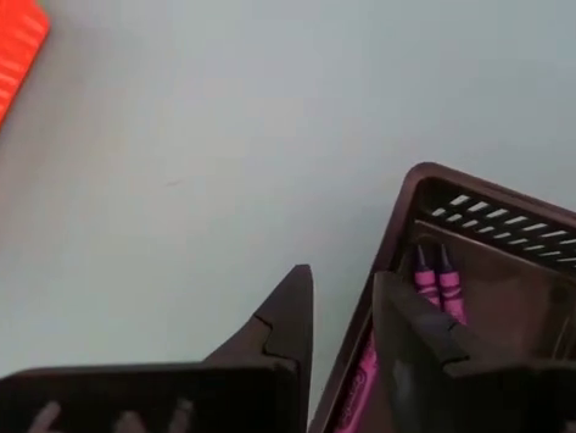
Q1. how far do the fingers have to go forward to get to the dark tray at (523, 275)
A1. roughly 6 centimetres

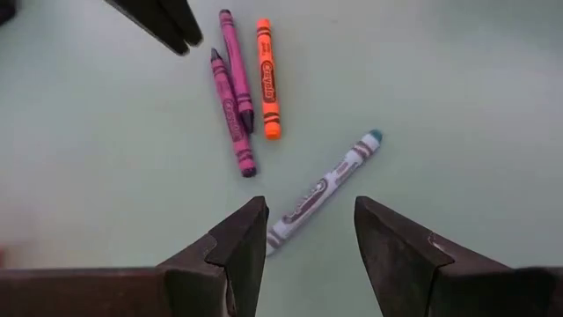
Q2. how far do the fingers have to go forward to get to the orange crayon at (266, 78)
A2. roughly 7 centimetres

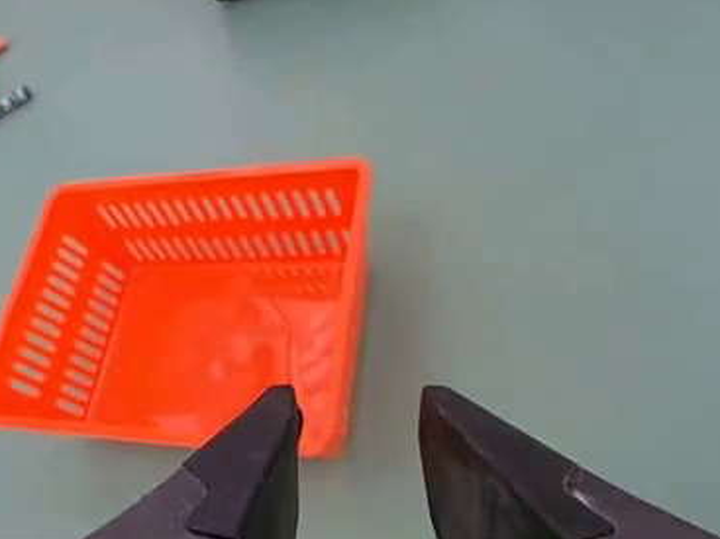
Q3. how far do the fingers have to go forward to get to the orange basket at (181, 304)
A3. roughly 19 centimetres

